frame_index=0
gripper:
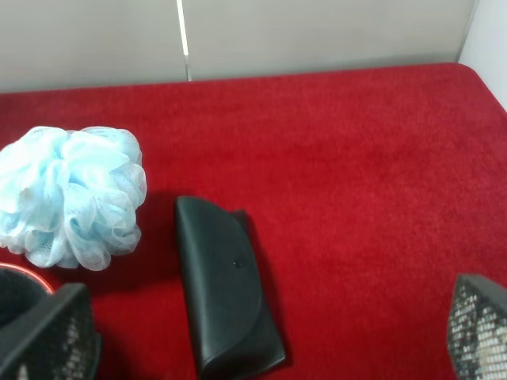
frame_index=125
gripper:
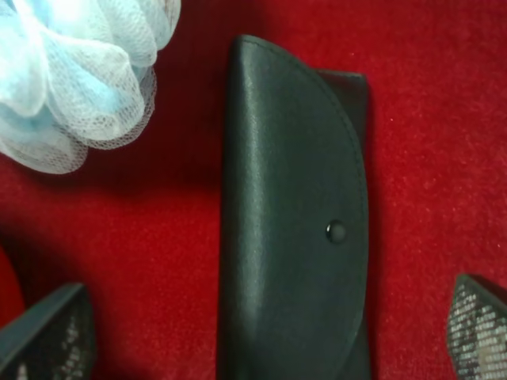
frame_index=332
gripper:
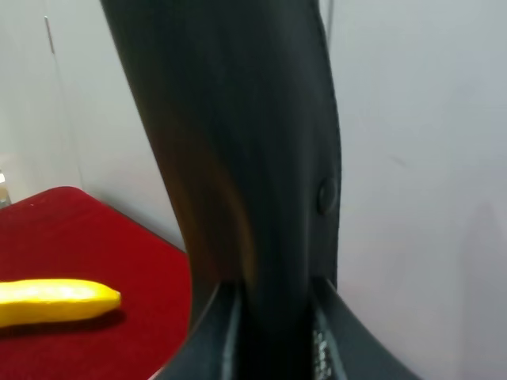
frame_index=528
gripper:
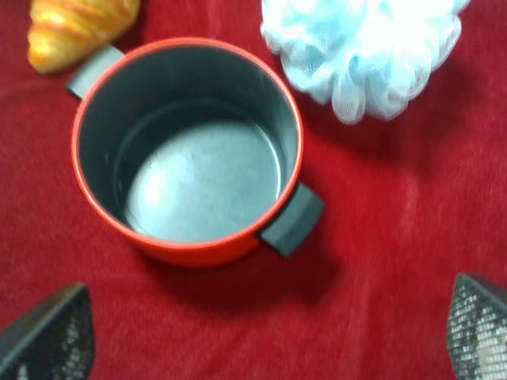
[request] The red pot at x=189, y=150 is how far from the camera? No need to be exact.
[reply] Roughly 373 mm.
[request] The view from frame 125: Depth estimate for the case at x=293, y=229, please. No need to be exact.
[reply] Roughly 202 mm.
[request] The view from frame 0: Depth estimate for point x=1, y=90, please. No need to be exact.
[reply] Roughly 658 mm.
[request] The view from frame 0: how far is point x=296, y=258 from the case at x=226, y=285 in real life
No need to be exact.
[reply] Roughly 89 mm.
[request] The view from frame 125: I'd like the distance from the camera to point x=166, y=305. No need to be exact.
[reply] Roughly 232 mm.
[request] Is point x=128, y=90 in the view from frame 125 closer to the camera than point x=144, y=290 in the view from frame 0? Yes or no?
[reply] Yes.
